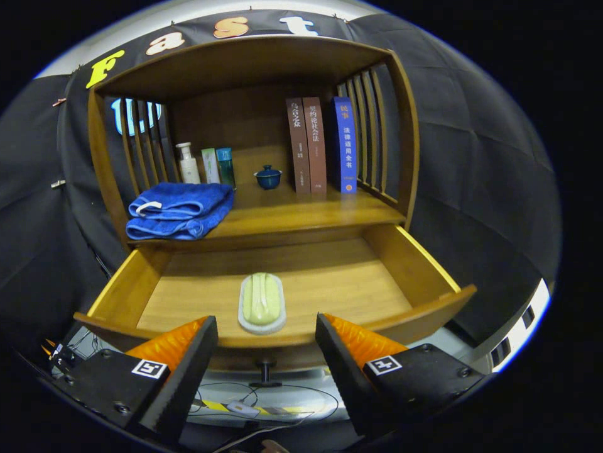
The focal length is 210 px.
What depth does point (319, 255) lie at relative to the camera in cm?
44.8

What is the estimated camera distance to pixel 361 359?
0.255 feet

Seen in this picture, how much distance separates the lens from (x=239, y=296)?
33.9 centimetres

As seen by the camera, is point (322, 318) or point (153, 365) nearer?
point (153, 365)

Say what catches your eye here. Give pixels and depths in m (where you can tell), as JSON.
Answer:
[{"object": "pulled-out drawer", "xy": [428, 267], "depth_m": 0.264}, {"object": "pale green soap", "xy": [261, 297], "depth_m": 0.302}, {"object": "countertop", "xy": [299, 218], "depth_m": 0.365}, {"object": "drawer knob", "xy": [266, 371]}, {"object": "whitish soap dish", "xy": [262, 329], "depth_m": 0.263}, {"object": "little blue lidded cup", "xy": [269, 178], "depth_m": 0.506}]

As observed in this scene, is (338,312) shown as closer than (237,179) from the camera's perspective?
Yes

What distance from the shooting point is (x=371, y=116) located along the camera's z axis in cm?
38.3

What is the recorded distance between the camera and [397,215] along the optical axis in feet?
1.170

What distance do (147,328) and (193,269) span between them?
0.189 metres

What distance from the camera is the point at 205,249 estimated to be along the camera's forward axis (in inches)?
18.21

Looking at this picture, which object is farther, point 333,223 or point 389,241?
point 389,241

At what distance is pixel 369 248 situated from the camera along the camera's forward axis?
0.468 m

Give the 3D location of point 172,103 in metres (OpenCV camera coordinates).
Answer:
(-0.385, -0.467, 0.445)

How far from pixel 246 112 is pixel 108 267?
1469 mm

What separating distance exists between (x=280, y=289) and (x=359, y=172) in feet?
1.331

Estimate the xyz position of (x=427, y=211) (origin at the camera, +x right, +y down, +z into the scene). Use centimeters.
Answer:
(59.9, -8.4, 83.6)

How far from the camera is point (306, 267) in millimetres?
414

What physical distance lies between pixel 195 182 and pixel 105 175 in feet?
0.871
